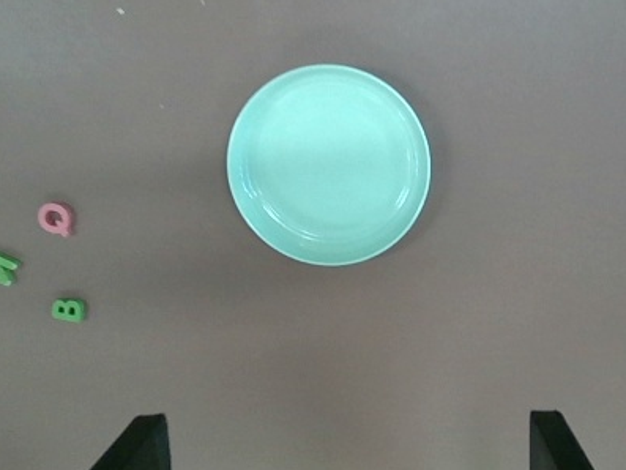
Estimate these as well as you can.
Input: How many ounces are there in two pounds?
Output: There are 32 ounces in two pounds.
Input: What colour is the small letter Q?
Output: The letter Q is pink.
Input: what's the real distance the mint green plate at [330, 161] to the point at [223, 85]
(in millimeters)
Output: Somewhere around 130 millimeters.
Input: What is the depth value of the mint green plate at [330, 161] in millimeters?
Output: Around 613 millimeters.
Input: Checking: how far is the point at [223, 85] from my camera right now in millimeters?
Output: Around 613 millimeters.
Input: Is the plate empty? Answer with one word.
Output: Yes
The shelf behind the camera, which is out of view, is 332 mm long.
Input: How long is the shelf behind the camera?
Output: The shelf is 332 mm long.
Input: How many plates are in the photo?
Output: Just one
